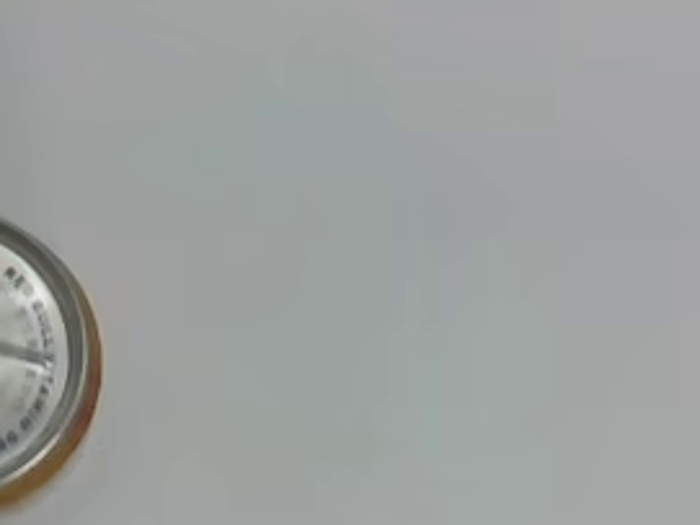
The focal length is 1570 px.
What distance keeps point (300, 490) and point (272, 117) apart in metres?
0.092

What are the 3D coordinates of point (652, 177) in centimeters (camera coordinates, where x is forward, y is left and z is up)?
(39.4, -7.3, 2.0)

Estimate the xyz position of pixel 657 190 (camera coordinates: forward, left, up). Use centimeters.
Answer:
(39.3, -7.4, 1.7)

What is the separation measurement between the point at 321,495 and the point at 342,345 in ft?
0.119

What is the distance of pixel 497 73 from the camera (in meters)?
0.396

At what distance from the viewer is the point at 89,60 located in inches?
15.21

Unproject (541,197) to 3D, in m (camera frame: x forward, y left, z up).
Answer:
(0.389, -0.046, 0.015)

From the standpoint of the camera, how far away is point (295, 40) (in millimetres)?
393

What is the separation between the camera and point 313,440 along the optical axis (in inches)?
14.52

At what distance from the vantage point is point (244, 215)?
0.381 metres

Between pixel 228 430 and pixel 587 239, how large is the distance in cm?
9.9

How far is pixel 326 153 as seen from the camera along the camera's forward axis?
387 mm

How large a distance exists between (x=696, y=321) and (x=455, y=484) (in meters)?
0.071

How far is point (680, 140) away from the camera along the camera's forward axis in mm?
397

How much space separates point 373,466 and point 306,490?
17mm

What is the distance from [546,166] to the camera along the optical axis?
0.392 m

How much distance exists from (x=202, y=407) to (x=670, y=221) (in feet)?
0.401

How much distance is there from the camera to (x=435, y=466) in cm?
37.0
